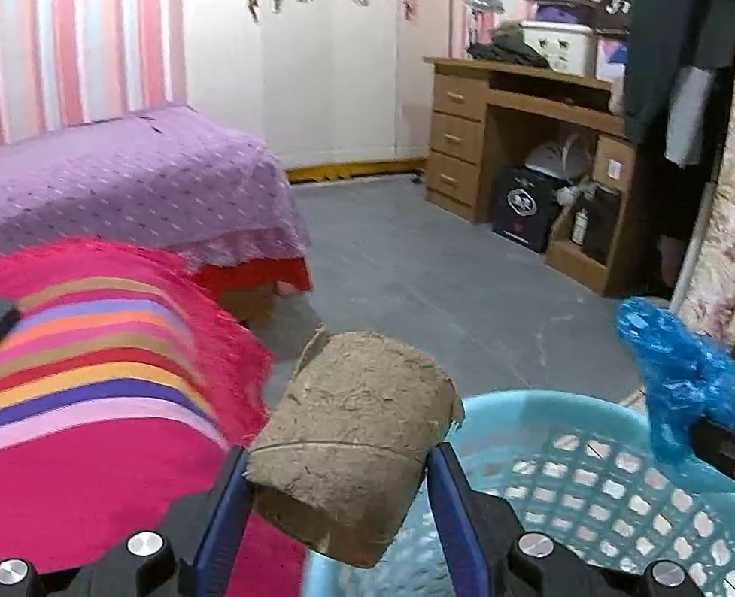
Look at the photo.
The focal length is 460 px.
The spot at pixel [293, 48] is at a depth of two hundred fifteen centimetres.
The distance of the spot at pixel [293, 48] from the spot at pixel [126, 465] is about two hundred forty-one centimetres.
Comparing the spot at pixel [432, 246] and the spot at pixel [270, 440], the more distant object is the spot at pixel [432, 246].
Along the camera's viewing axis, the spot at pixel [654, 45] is ninety-six centimetres out.
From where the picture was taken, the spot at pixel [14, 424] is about twenty centimetres away.
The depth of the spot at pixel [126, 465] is nineteen centimetres.
